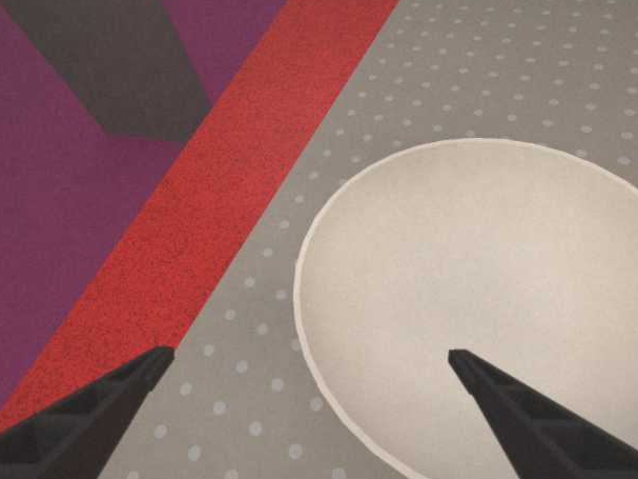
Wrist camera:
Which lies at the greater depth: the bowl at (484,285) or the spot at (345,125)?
the spot at (345,125)
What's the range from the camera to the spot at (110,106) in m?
1.300 m
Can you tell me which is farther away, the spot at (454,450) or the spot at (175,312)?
the spot at (175,312)
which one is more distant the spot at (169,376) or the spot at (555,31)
the spot at (555,31)
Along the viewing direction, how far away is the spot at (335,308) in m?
0.201 m
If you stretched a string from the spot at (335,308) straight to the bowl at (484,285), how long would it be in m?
0.085 m
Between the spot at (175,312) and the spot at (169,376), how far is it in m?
0.041 m
